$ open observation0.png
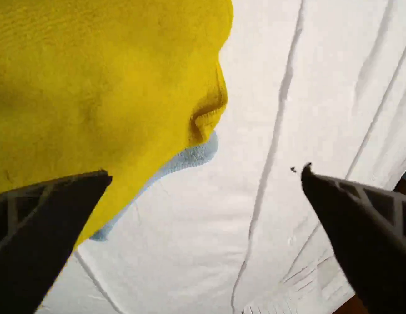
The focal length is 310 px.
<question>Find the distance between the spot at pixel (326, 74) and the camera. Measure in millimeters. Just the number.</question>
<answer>295</answer>
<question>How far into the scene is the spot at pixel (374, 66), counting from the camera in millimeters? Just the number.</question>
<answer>350</answer>
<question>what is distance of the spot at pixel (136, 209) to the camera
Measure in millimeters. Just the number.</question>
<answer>268</answer>
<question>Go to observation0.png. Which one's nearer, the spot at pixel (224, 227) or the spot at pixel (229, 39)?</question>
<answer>spot at pixel (229, 39)</answer>
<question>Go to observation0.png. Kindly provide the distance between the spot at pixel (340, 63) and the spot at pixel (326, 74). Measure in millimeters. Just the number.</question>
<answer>23</answer>
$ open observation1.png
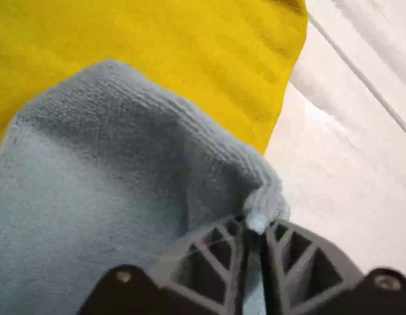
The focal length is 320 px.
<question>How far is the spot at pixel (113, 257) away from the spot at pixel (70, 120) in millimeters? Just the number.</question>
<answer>60</answer>
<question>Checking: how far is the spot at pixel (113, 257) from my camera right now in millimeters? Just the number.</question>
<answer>137</answer>
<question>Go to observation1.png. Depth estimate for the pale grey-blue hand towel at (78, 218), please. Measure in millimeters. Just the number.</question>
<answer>132</answer>
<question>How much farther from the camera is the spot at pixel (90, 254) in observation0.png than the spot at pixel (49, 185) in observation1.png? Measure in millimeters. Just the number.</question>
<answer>152</answer>
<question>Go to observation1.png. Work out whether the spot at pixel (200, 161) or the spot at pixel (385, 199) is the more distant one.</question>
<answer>spot at pixel (385, 199)</answer>
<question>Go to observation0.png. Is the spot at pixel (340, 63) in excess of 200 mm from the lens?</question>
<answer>Yes.</answer>
